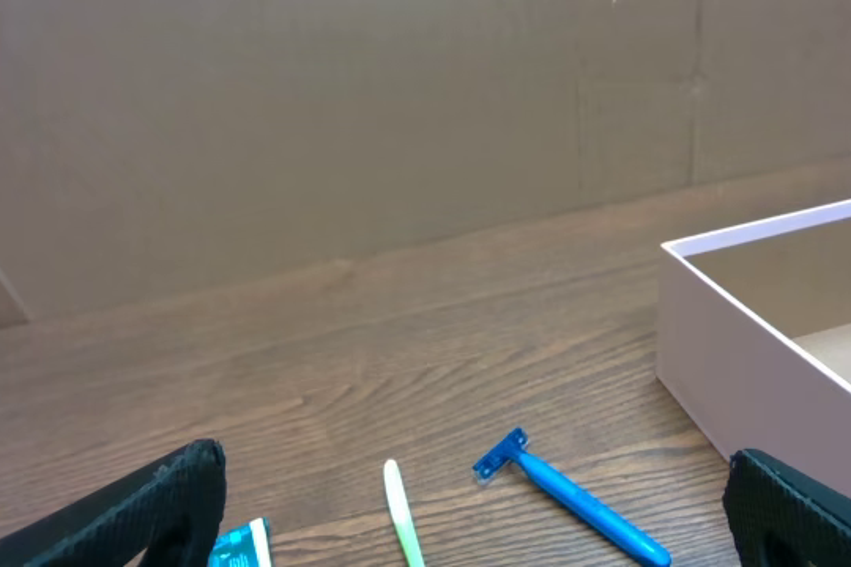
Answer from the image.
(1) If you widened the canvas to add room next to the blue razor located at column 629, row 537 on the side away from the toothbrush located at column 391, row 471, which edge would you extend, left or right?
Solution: right
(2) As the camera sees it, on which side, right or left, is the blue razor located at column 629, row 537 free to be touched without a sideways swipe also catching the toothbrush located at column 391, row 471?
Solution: right
